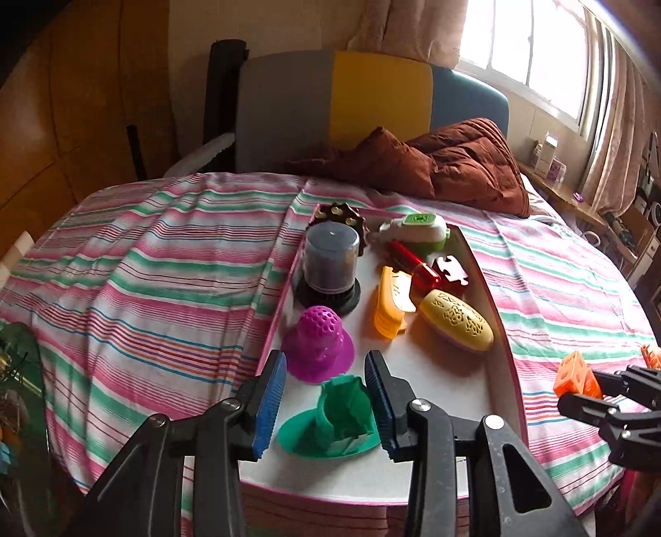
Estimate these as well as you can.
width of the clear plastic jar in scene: 4 cm
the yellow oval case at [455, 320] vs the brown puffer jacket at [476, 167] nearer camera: the yellow oval case
